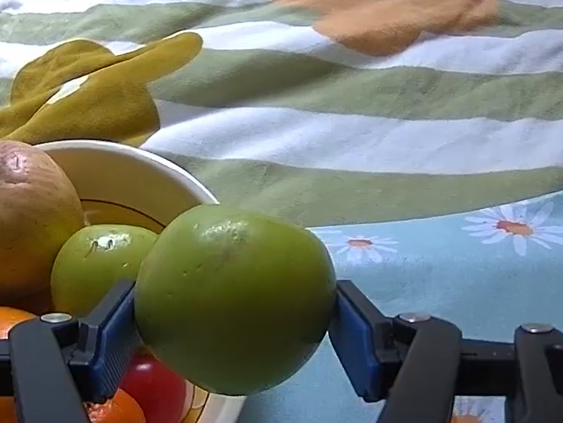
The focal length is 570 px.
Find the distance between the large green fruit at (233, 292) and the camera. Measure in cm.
about 11.7 centimeters
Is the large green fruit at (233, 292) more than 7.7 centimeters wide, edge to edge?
no
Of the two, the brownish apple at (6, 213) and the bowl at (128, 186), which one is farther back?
the bowl
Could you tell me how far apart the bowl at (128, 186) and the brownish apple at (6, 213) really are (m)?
about 0.069 meters
